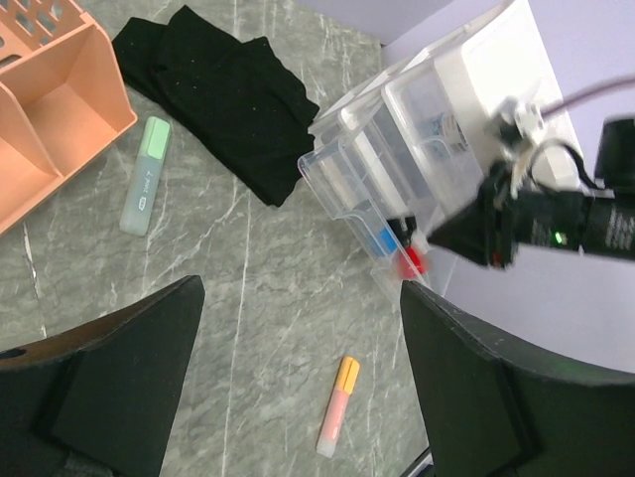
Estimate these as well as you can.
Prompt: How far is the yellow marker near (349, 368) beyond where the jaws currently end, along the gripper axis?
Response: Looks like 10.7 centimeters.

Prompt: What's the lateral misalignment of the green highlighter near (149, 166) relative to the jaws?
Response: Estimate: 15.1 centimeters to the left.

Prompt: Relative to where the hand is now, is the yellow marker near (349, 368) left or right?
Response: Looks like right.

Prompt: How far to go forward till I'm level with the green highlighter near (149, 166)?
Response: Around 19.7 centimeters to go.

